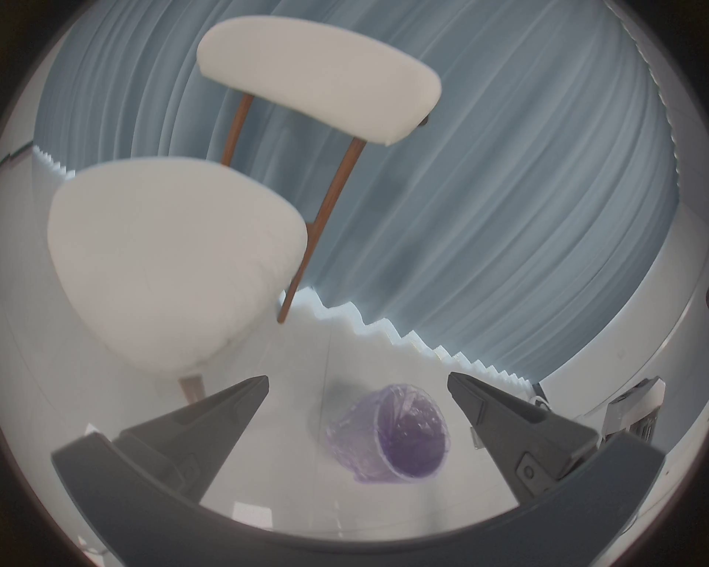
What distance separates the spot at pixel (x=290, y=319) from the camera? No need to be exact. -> 28 in
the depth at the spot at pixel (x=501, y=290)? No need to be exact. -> 28 in
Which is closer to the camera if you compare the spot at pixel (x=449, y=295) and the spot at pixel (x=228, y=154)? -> the spot at pixel (x=228, y=154)
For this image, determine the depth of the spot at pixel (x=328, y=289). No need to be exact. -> 30 in
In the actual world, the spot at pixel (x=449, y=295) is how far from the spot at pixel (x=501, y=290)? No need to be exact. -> 10 in
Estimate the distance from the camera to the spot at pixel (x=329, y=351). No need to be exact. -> 27 in
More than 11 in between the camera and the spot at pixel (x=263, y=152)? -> yes
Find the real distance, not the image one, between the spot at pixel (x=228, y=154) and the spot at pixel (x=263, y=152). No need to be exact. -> 4 in
